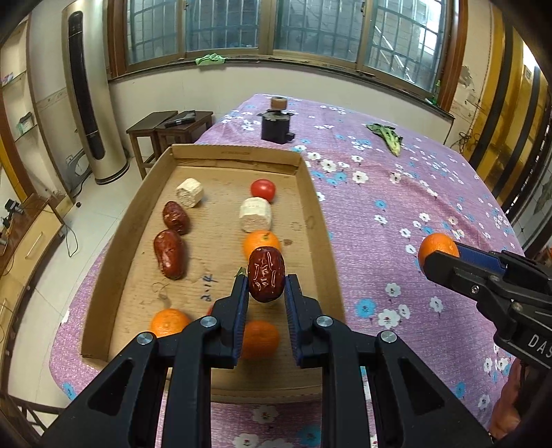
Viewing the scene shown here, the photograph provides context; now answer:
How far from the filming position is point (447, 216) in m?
0.292

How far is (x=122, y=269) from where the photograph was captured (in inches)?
6.92

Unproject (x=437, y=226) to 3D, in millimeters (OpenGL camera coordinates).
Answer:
(293, 0, -274)

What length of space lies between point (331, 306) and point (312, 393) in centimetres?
7.8

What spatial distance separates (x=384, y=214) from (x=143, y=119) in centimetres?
166.5

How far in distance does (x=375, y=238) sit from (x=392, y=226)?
0.046 meters

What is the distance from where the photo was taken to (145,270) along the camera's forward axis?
18.8 cm

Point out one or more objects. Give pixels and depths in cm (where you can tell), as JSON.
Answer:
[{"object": "red date", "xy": [266, 273], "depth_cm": 11.3}, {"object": "dark side table", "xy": [169, 131], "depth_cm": 114.3}, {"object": "cardboard tray", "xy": [321, 221], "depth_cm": 22.0}, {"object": "tomato", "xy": [263, 189], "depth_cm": 25.8}, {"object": "tall air conditioner", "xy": [86, 97]}]

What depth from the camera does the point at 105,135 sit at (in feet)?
4.115

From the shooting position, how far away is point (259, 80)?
114.4cm

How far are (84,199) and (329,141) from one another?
1.947 meters

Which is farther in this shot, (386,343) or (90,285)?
(90,285)

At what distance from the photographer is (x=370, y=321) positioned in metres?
0.178

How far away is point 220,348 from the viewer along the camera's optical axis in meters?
0.069

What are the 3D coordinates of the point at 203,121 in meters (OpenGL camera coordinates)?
(-0.419, 0.710, -1.284)

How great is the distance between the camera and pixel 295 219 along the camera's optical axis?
10.26 inches

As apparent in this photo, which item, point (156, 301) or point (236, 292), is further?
point (156, 301)

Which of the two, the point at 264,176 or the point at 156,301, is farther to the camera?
the point at 264,176
